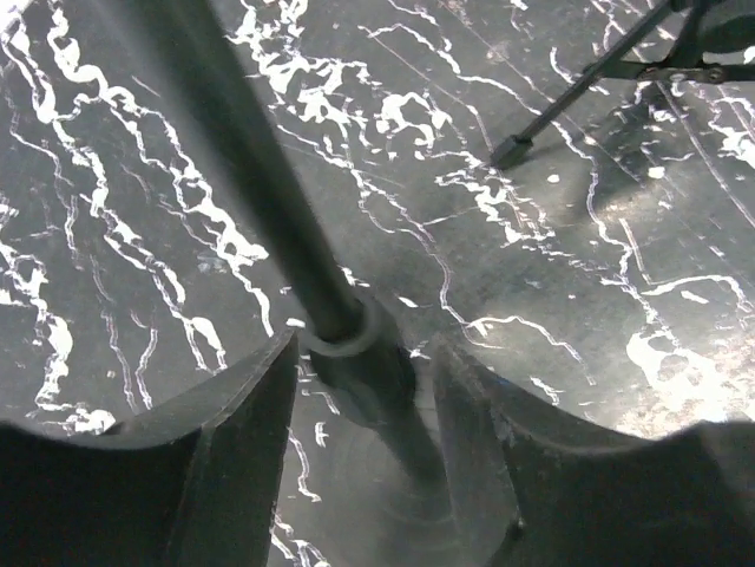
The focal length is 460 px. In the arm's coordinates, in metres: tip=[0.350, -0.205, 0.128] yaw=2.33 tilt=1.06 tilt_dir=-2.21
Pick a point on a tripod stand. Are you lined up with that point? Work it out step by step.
Tripod stand: pixel (716, 26)
Where the gripper would land, going straight down: (362, 343)
Offset right in the picture ≈ 0.118 m
Offset up in the picture ≈ 0.107 m
Picture right, in the arm's axes = (cos(yaw), sin(yaw)) = (cos(2.33), sin(2.33)) = (-0.688, 0.725)
Picture up, in the arm's axes = (-sin(yaw), cos(yaw)) = (-0.725, -0.688)
Move = offset right · picture right + offset up · picture up = 0.118 · (-0.688, 0.725) + 0.107 · (-0.725, -0.688) = (-0.159, 0.012) m
Goal = tip + move = (0.350, -0.205) + (-0.159, 0.012) = (0.191, -0.193) m
Length of the move = √((-0.159)² + 0.012²) = 0.159 m
Lined up (within 0.02 m)? 0.159 ≥ 0.02, so no
